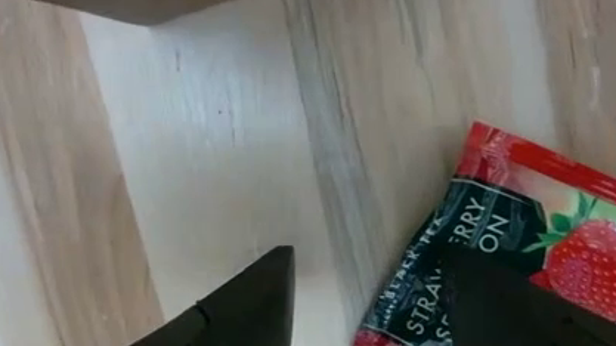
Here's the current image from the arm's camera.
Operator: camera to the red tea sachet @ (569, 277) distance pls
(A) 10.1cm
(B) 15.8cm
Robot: A
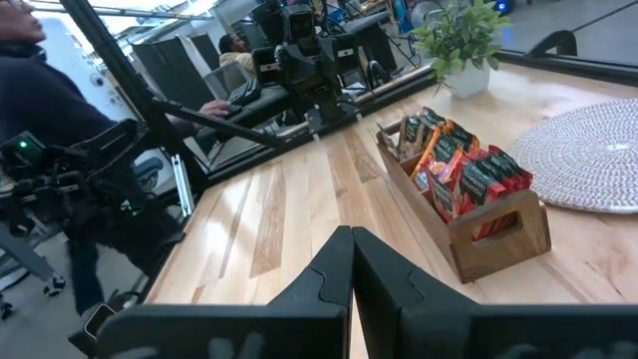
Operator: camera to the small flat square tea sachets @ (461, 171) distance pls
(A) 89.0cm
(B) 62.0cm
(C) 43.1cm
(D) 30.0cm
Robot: D
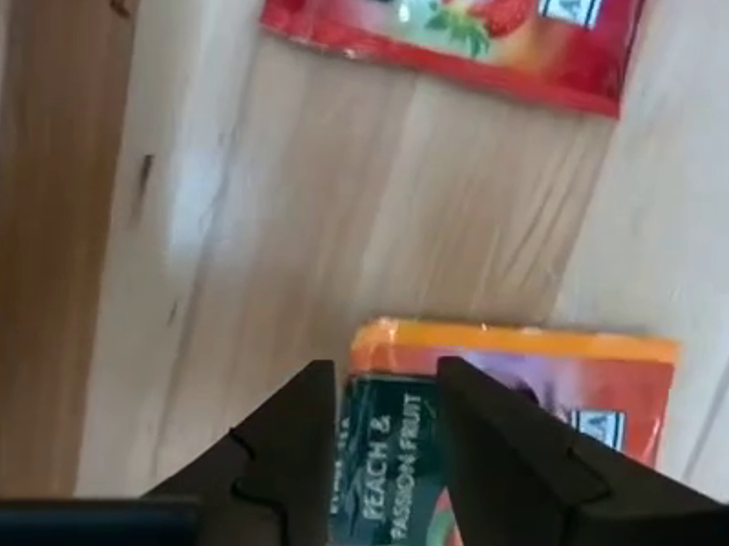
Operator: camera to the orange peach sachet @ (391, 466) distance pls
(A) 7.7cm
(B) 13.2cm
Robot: B
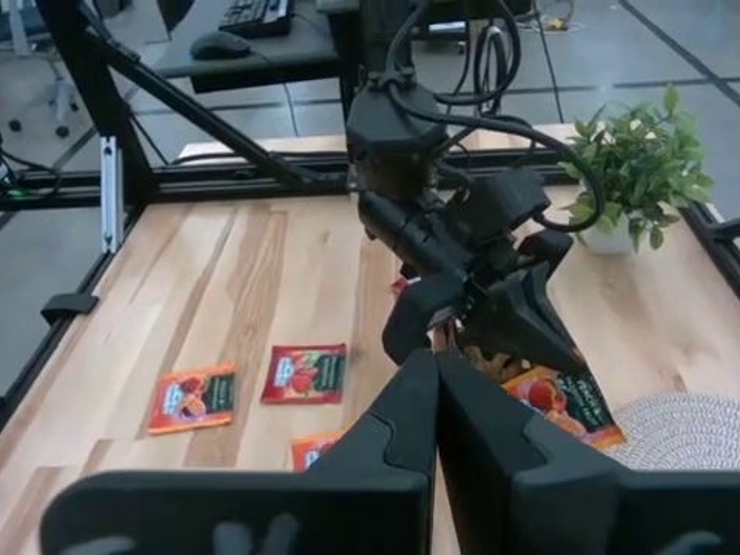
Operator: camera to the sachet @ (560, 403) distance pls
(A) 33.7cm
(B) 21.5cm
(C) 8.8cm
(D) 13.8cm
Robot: A
